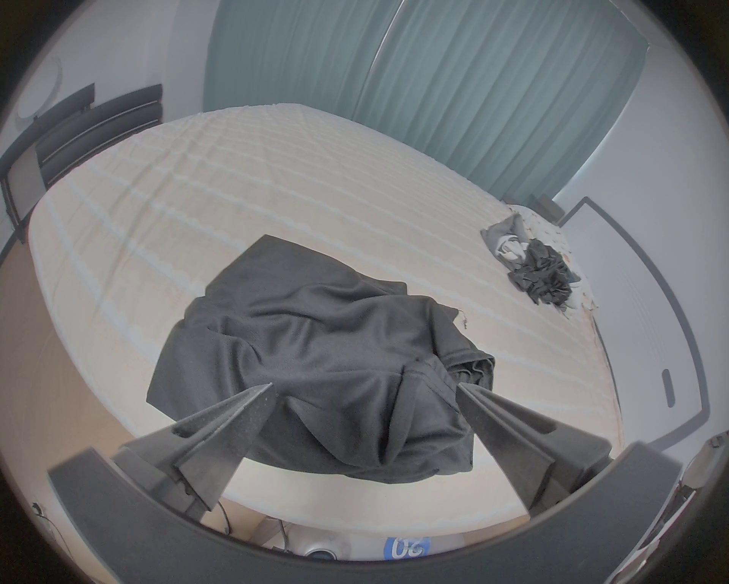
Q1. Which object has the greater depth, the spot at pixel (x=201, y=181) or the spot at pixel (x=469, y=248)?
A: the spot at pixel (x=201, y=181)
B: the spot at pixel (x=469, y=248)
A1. B: the spot at pixel (x=469, y=248)

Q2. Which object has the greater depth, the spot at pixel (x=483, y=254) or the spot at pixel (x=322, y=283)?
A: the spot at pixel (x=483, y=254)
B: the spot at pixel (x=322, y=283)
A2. A: the spot at pixel (x=483, y=254)

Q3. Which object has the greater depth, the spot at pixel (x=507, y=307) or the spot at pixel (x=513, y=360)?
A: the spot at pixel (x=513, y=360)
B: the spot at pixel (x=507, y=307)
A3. B: the spot at pixel (x=507, y=307)

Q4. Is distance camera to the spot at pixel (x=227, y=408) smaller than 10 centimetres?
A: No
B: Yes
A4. B: Yes

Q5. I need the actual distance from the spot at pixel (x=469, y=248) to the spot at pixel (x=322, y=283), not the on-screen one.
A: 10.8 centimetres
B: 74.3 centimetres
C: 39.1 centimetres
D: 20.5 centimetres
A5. C: 39.1 centimetres

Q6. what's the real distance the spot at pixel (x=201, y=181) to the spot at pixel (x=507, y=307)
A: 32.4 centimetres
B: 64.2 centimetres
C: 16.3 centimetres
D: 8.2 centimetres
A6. B: 64.2 centimetres

